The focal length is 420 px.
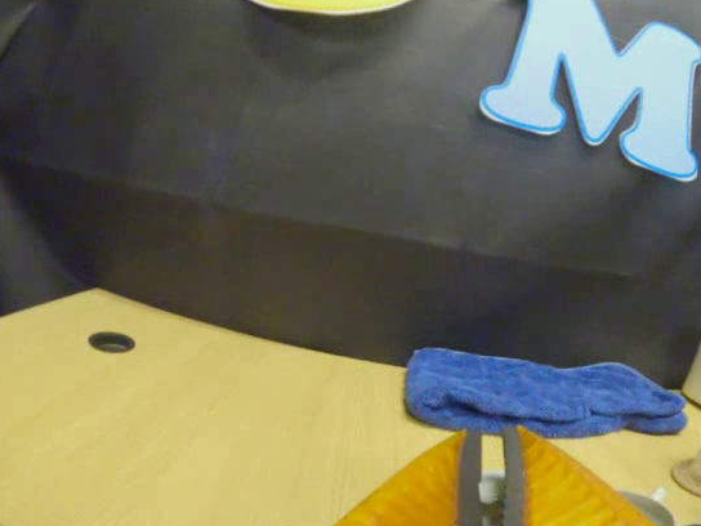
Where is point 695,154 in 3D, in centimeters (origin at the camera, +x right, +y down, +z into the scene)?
(53.8, -20.8, 46.7)

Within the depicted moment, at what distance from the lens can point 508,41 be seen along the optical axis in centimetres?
47.4

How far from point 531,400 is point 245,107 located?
531 millimetres

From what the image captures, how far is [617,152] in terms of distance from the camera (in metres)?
0.48

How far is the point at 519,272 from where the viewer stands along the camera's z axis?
1.681 ft

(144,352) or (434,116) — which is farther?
(434,116)

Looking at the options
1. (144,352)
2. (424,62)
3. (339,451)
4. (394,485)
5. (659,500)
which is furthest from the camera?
(424,62)

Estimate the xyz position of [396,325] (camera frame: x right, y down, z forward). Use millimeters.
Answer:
(58, 93, 535)

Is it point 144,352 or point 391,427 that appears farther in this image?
point 144,352

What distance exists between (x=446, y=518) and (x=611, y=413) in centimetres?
41.3

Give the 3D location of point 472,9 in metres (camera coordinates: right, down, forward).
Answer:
(0.142, -0.417, 0.473)

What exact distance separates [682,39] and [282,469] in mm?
889

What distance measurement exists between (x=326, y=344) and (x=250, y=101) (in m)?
0.38

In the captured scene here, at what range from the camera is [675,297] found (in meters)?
0.50

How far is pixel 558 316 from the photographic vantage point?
1.701 ft

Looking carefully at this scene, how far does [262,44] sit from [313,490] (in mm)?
566

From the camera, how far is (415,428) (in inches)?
14.64

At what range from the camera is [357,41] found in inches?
19.11

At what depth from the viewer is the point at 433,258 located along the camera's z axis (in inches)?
20.32

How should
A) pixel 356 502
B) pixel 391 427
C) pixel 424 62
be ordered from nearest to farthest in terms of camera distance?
pixel 356 502 < pixel 391 427 < pixel 424 62

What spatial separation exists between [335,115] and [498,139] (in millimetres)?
216

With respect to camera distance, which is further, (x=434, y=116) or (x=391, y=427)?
(x=434, y=116)

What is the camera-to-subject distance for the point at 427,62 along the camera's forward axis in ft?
1.59
